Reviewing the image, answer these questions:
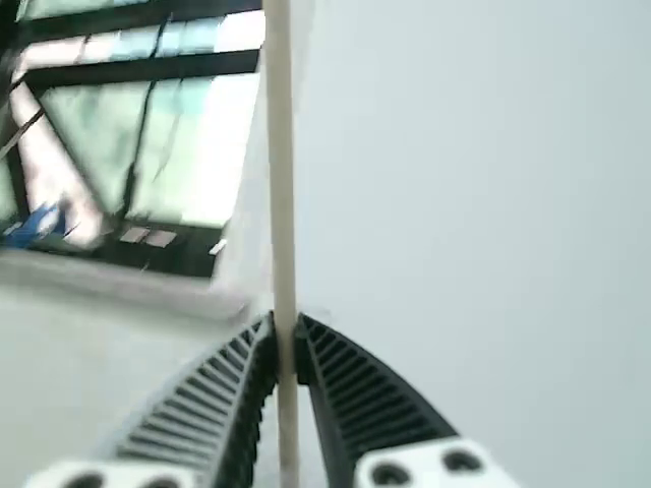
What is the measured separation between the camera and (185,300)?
1.956 ft

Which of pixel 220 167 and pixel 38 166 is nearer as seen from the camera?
pixel 220 167

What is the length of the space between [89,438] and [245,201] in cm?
39.2

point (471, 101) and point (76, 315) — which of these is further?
point (76, 315)

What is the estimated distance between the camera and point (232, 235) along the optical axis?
0.595 meters

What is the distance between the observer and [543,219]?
469 mm

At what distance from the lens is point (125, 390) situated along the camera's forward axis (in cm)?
62.0

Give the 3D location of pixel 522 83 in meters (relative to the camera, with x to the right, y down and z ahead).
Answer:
(0.212, -0.171, 0.492)

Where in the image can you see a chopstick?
(277, 184)

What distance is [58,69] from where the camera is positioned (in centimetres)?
84.4

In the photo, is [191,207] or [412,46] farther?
[191,207]

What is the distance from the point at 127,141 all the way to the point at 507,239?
617 mm

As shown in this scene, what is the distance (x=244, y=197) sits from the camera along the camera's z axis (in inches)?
23.53

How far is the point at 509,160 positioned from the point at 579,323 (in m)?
0.179

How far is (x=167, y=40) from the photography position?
754mm

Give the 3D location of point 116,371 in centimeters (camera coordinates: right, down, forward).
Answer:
(-28.2, 17.3, 62.8)

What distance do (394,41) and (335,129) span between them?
0.408 ft

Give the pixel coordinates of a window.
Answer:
(131, 112)

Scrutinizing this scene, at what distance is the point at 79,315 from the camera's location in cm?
66.5
